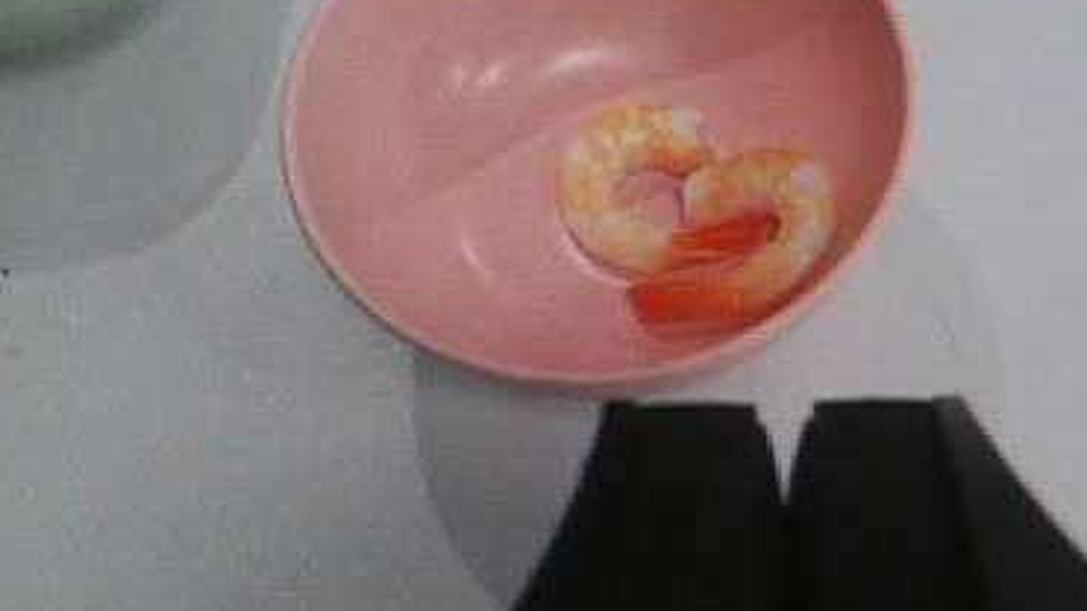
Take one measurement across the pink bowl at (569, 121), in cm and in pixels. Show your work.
Actual size ≈ 13.3 cm
Edges: (286, 121), (909, 121)
Size in the image = 909 - 286 = 623 px
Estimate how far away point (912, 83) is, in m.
0.314
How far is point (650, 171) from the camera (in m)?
0.356
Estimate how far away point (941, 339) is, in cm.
34.5
